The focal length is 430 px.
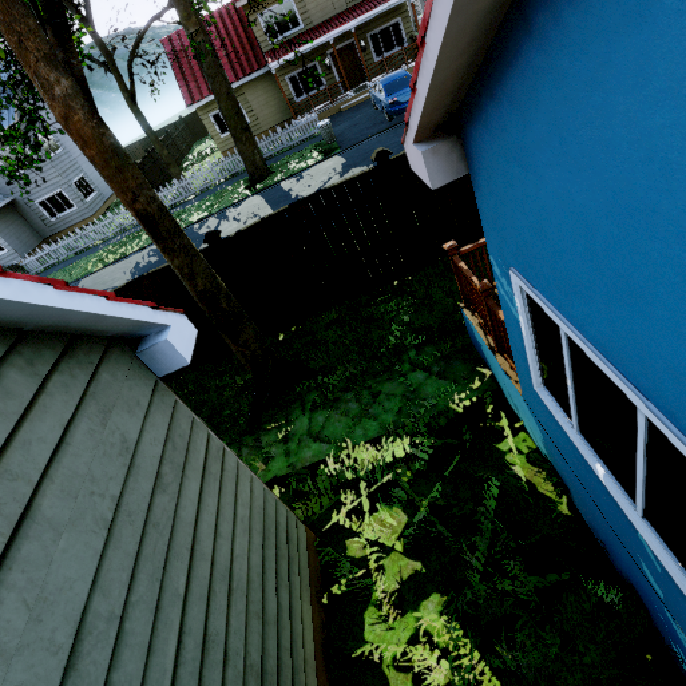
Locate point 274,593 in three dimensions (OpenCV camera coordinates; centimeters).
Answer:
(-61, 228, 397)

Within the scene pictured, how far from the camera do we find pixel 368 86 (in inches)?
918

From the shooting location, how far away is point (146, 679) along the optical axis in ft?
7.85

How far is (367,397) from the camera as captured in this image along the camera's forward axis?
6.86 metres

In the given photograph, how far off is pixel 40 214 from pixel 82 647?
32.7 metres

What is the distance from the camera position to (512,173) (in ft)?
7.93

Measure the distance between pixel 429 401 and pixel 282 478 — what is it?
2.53m

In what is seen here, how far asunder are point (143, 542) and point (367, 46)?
89.7 feet

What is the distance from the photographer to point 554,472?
472 centimetres

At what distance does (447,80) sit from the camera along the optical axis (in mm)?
2255

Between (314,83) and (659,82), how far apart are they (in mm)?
27124

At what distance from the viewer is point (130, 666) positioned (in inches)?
91.6

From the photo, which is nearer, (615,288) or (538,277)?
(615,288)

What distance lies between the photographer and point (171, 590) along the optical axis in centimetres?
282

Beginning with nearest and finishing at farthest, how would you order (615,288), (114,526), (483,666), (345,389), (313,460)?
(615,288)
(114,526)
(483,666)
(313,460)
(345,389)

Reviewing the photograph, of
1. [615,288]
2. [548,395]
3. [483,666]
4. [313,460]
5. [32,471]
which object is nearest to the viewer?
[615,288]

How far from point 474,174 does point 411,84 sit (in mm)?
865

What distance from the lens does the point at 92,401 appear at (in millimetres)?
2874

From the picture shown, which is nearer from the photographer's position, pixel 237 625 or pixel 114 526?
pixel 114 526

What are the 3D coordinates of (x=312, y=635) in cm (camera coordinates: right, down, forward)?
(-29, 289, 429)

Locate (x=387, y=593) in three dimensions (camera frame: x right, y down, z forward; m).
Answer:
(0.50, 2.74, 4.74)

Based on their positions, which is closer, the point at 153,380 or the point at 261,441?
the point at 153,380

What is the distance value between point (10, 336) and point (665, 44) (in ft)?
10.3
